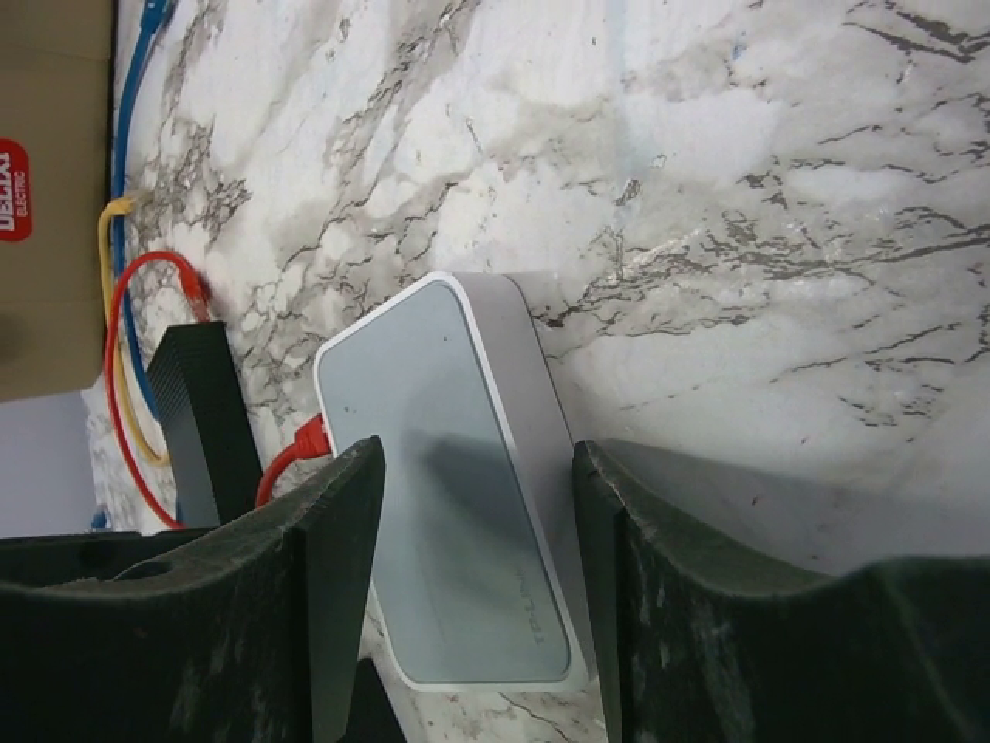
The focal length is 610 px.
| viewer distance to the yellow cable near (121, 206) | 15.8 inches |
